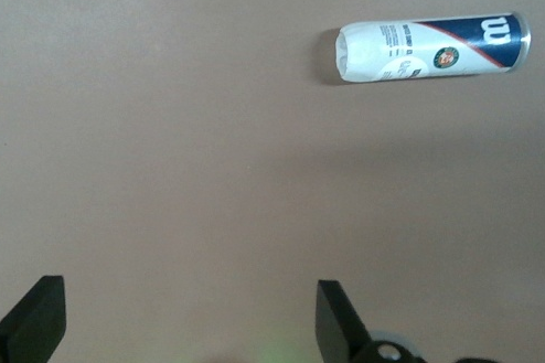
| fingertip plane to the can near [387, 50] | 36 centimetres |
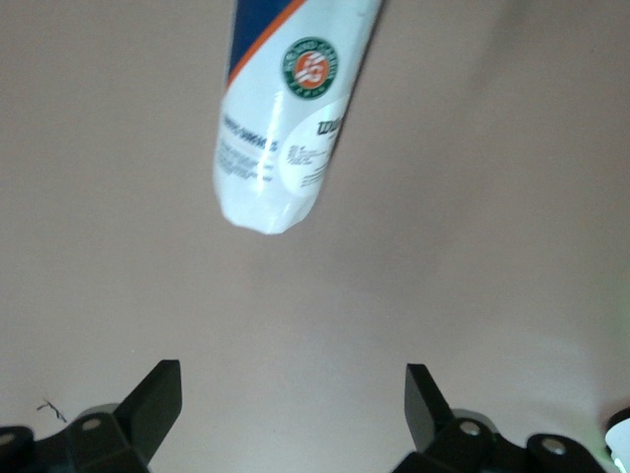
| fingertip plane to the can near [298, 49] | 3 centimetres |
